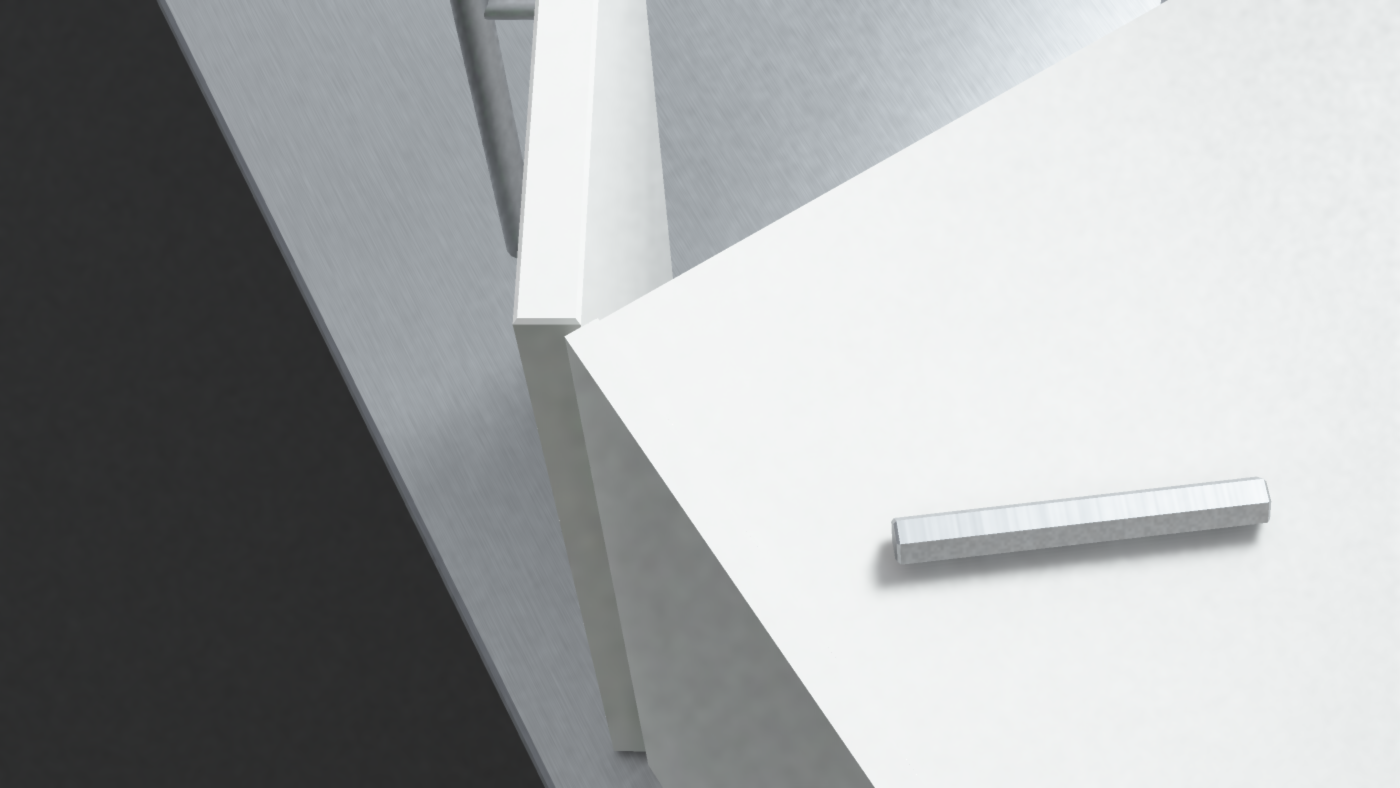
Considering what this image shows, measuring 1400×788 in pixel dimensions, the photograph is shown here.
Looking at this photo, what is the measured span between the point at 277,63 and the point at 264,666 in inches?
25.15

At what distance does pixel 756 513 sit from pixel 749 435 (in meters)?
0.017

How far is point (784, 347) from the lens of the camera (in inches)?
17.46

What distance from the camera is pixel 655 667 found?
576 mm

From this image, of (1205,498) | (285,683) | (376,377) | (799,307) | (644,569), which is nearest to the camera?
(1205,498)

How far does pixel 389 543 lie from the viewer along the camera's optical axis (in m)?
1.424

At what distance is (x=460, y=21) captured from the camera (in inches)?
23.29

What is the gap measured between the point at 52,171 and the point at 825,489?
4.089 ft

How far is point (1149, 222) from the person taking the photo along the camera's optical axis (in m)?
0.453

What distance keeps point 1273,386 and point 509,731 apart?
980mm

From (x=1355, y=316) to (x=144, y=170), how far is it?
1.245 m

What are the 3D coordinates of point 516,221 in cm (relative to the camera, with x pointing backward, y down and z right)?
(-68.3, -5.4, -5.7)

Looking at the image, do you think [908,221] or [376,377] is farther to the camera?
[376,377]

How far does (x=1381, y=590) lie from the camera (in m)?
0.415

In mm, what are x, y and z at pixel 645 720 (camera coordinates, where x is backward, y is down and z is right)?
(-653, 97, -16)

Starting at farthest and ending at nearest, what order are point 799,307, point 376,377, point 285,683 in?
point 285,683
point 376,377
point 799,307

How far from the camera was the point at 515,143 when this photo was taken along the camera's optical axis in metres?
0.648

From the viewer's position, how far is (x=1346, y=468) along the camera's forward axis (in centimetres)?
42.7

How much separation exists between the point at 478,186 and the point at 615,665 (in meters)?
0.240

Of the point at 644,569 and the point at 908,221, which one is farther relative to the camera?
the point at 644,569

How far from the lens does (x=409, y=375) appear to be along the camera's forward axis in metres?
0.773

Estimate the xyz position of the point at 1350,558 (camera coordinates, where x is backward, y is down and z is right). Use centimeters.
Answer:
(-41.9, 3.1, 12.4)

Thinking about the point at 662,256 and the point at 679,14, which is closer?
the point at 662,256
